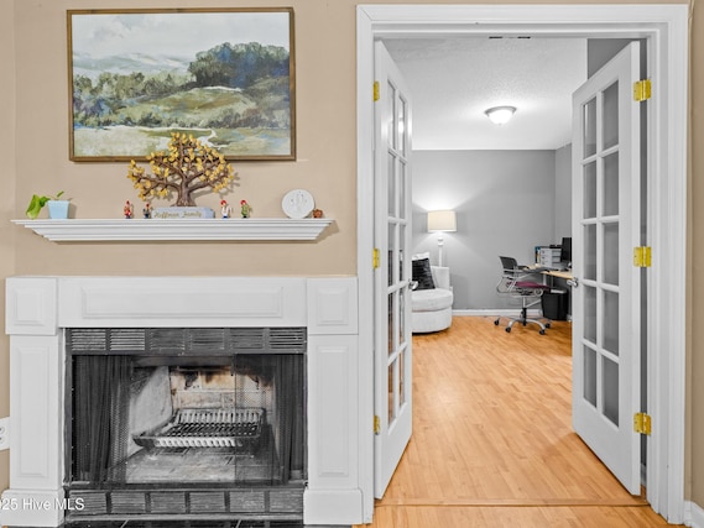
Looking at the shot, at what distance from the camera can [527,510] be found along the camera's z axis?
79.4 inches

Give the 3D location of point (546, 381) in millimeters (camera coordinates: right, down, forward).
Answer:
(1658, 1003, 3873)

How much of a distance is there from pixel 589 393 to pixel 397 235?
55.5 inches

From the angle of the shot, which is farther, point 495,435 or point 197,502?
point 495,435

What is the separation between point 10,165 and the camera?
2.05 metres

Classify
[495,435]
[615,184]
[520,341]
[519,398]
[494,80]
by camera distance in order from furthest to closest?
[520,341], [494,80], [519,398], [495,435], [615,184]

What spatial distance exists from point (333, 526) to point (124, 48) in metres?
2.22

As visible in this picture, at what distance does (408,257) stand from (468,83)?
254cm

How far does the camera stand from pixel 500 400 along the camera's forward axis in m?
3.45

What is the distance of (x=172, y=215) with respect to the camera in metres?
1.96

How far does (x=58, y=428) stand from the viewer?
6.60ft

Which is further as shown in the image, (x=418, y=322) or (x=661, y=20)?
(x=418, y=322)

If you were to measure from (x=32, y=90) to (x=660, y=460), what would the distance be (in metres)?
3.16

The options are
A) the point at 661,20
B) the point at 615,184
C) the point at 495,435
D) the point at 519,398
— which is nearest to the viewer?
the point at 661,20

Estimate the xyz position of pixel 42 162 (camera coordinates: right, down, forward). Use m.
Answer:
(-1.35, -0.44, 2.07)

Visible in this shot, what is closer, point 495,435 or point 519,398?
point 495,435

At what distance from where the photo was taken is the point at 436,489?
2205 mm

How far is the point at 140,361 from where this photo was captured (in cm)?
206

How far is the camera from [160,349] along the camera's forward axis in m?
2.01

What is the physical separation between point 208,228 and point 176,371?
68 cm

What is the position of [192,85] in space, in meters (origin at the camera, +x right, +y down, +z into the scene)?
(-0.69, -0.77, 2.03)

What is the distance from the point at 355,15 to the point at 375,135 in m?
0.51

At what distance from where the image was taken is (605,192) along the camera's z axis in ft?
7.63
